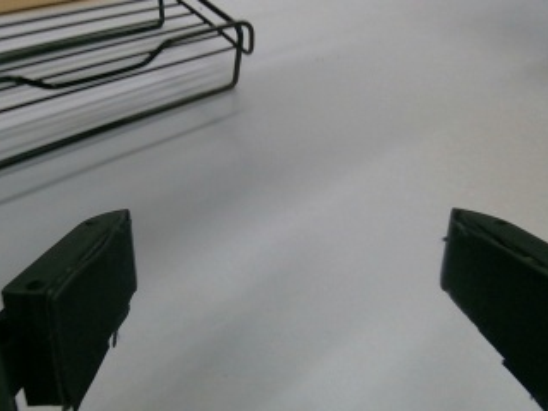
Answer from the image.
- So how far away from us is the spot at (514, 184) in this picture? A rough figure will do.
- 24 cm
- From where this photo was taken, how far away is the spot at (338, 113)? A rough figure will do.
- 27 cm
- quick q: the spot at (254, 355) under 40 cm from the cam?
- yes
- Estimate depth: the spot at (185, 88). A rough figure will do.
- 26 cm
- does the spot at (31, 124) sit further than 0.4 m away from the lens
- no
